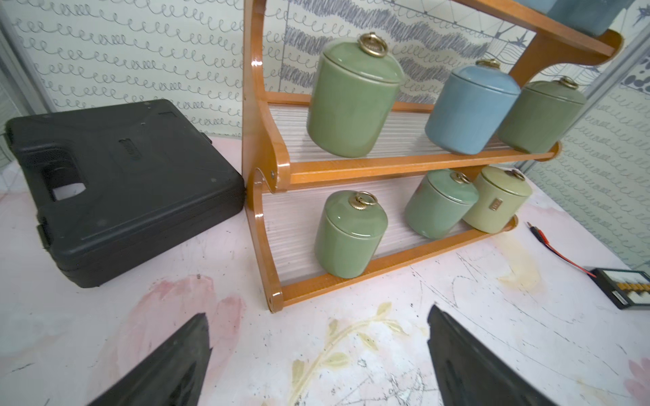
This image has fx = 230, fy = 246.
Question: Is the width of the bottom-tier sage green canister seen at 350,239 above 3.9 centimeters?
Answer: Yes.

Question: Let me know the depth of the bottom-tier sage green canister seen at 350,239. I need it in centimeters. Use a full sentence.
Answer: The bottom-tier sage green canister seen at 350,239 lies at roughly 23.9 centimeters from the camera.

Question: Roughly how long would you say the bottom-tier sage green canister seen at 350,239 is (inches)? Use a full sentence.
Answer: In the real world, the longest dimension of the bottom-tier sage green canister seen at 350,239 is about 3.9 inches.

